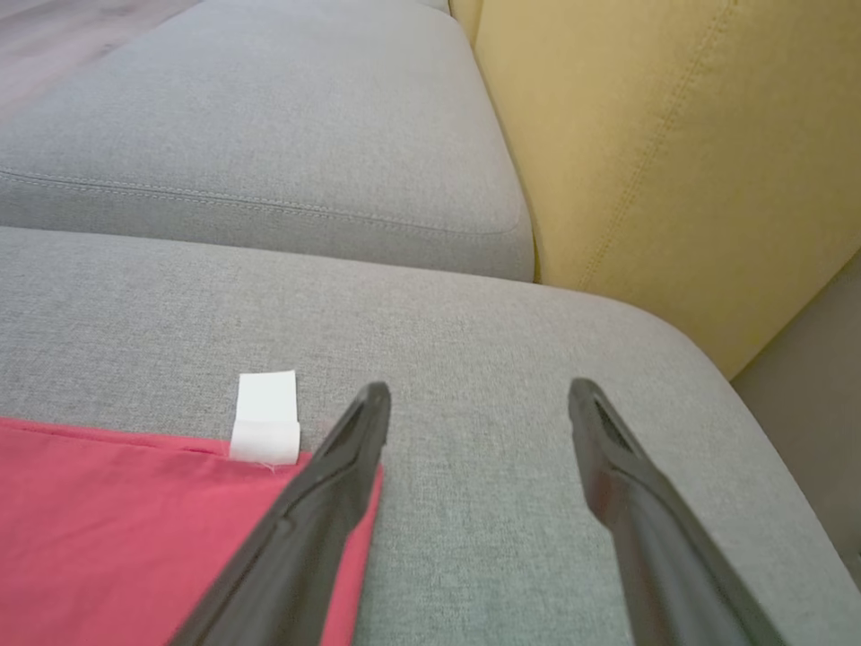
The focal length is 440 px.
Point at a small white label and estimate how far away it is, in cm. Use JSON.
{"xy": [266, 427], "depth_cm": 19.1}
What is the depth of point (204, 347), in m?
0.22
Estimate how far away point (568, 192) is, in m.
0.47
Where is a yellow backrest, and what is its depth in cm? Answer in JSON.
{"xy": [728, 126], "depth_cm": 34.4}
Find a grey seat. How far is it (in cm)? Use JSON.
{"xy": [282, 128], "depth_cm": 44.5}
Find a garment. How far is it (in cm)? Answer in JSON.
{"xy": [74, 530], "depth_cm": 14.9}
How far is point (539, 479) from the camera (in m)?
0.22
